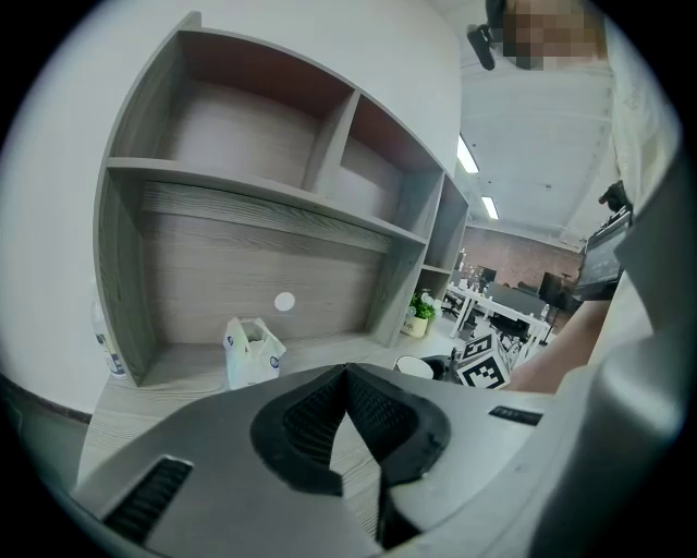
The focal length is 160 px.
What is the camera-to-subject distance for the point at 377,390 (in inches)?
2.74

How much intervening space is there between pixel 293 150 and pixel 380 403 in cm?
41.4

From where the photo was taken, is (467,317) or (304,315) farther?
(467,317)

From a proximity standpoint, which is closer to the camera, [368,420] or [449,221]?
[368,420]

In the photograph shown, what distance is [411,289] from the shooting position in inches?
17.76

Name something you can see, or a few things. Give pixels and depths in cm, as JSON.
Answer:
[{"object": "white plastic bag", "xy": [253, 350], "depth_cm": 24.2}, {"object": "cup", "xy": [414, 367], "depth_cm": 29.6}]

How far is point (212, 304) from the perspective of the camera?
288mm

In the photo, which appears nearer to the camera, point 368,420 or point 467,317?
point 368,420

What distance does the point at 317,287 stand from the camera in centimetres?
42.7

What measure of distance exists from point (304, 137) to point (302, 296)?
0.374 m

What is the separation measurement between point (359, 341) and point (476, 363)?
0.359 m

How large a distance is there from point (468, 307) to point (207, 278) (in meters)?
3.327

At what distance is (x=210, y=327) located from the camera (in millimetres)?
294

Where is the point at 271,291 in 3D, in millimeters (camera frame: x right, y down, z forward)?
(-181, 31, 359)

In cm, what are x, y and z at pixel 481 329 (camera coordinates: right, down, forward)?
(300.2, 116.9, 305.1)

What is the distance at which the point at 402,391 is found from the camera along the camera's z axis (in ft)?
0.212

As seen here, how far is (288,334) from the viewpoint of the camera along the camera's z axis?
1.370ft

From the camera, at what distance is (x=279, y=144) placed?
26.2cm
